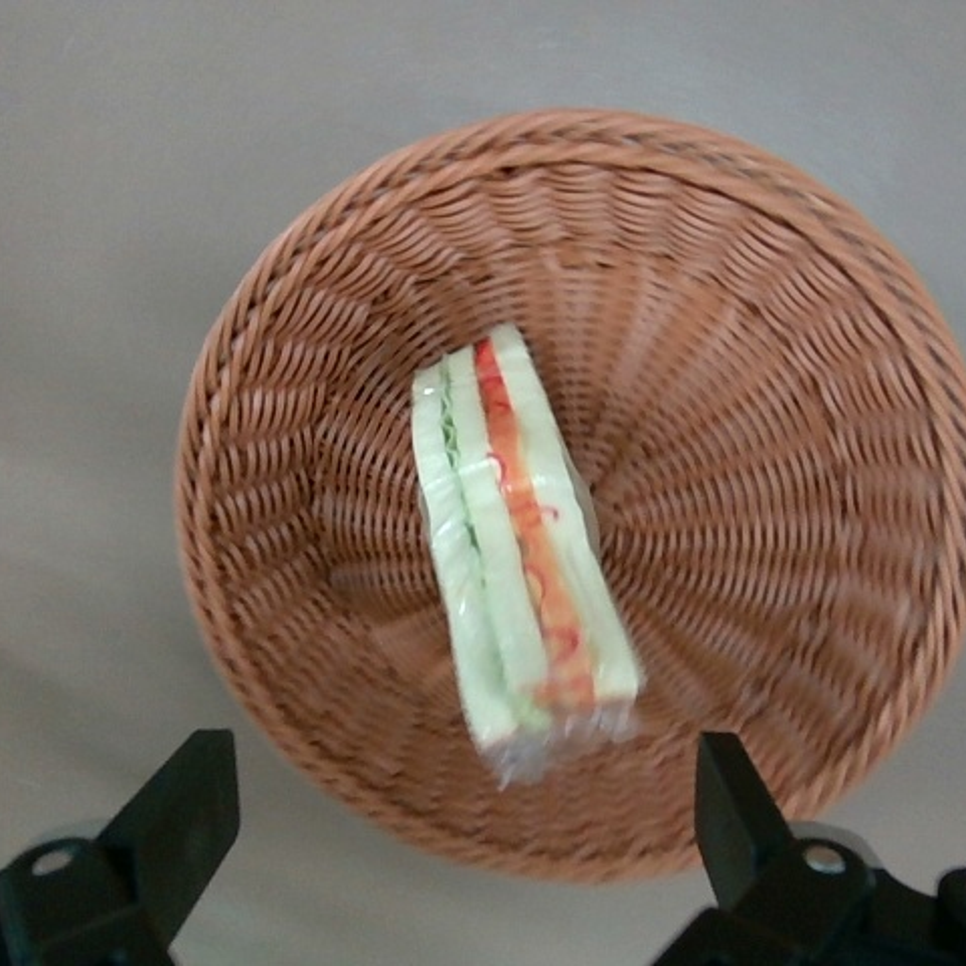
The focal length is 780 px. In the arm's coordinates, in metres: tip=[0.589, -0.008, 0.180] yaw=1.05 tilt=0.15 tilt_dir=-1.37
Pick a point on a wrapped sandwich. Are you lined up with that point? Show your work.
Wrapped sandwich: at (516, 556)
Where the gripper would land: (509, 624)
Error right in the picture ≈ 0.000 m
Error up in the picture ≈ 0.014 m
Picture right, in the arm's axes = (cos(yaw), sin(yaw)) = (cos(1.05), sin(1.05)) = (0.498, 0.867)
Picture up, in the arm's axes = (-sin(yaw), cos(yaw)) = (-0.867, 0.498)
Move = error right * picture right + error up * picture up = 0.000 * (0.498, 0.867) + 0.014 * (-0.867, 0.498) = (-0.012, 0.007) m
New position = tip + move = (0.589, -0.008) + (-0.012, 0.007) = (0.577, -0.001) m
Length of the move = sqrt((-0.012)^2 + 0.007^2) = 0.014 m
Lined up (within 0.02 m)? 0.014 < 0.02, so yes
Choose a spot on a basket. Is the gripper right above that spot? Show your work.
Basket: at (787, 385)
Where the gripper would land: (509, 624)
Error right in the picture ≈ 0.096 m
Error up in the picture ≈ 0.054 m
Picture right, in the arm's axes = (cos(yaw), sin(yaw)) = (cos(1.05), sin(1.05)) = (0.498, 0.867)
Picture up, in the arm's axes = (-sin(yaw), cos(yaw)) = (-0.867, 0.498)
Move = error right * picture right + error up * picture up = 0.096 * (0.498, 0.867) + 0.054 * (-0.867, 0.498) = (0.001, 0.110) m
New position = tip + move = (0.589, -0.008) + (0.001, 0.110) = (0.590, 0.102) m
Length of the move = sqrt(0.001^2 + 0.110^2) = 0.110 m
Lined up (within 0.02 m)? 0.110 >= 0.02, so no
